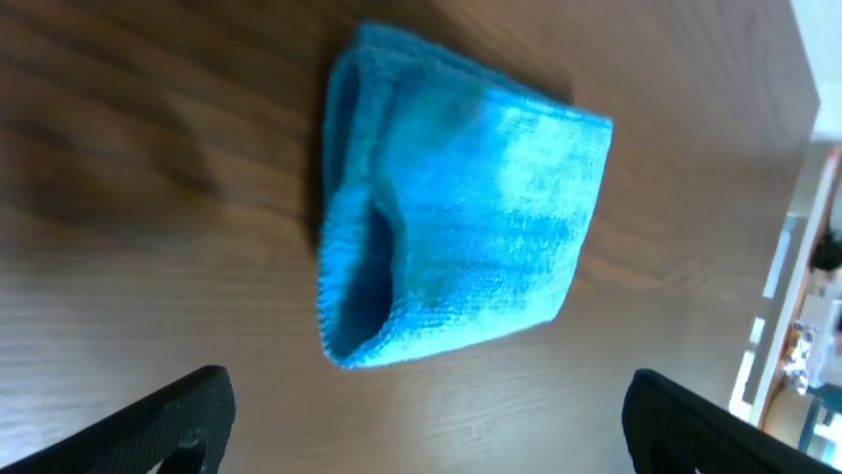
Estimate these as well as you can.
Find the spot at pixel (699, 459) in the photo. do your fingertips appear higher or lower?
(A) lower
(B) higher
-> B
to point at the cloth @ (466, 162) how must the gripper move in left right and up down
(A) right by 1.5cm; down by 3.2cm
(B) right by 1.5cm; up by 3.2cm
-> B
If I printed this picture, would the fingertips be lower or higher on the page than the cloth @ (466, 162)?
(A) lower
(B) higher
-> A
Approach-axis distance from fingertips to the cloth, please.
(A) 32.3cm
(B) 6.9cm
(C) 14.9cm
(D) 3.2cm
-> B
